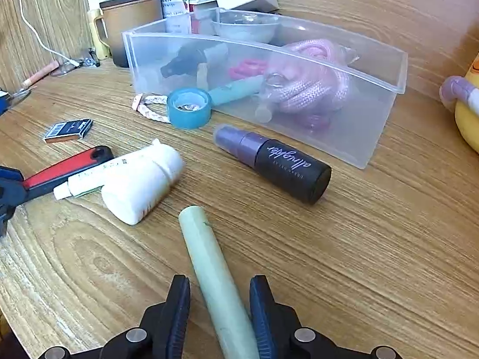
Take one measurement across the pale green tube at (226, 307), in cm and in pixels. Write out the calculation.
Physical size ≈ 1.4 cm
Edges: (210, 314), (241, 301)
Apparent size = √((241 - 210)² + (314 - 301)²) = 34 px
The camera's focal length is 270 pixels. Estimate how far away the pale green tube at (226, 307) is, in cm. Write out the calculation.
Distance = focal length × physical size / apparent size = 270 × 1.4 / 34 = 11.1 cm
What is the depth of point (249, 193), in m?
0.172
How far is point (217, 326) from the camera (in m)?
0.107
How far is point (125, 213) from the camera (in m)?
0.151
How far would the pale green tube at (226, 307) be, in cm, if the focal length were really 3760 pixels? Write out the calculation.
Distance = focal length × physical size / apparent size = 3760 × 1.4 / 34 = 154.8 cm
